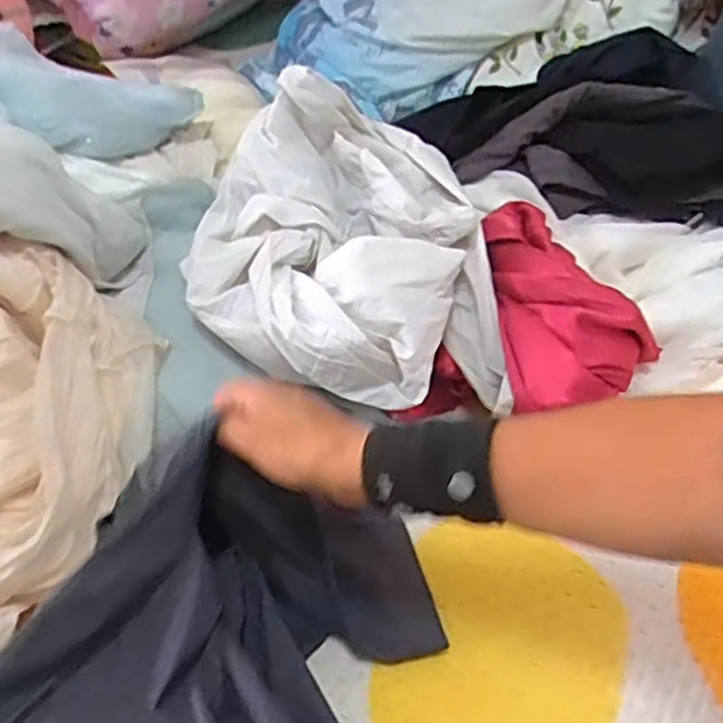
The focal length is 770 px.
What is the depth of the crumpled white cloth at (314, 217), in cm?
60.4
